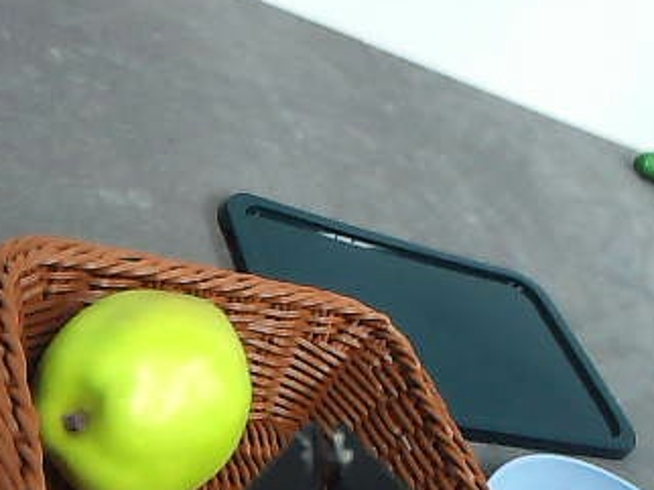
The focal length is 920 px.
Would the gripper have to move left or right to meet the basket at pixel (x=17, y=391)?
left
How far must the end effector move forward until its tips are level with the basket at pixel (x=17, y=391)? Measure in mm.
130
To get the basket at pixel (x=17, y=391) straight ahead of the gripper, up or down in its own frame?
down
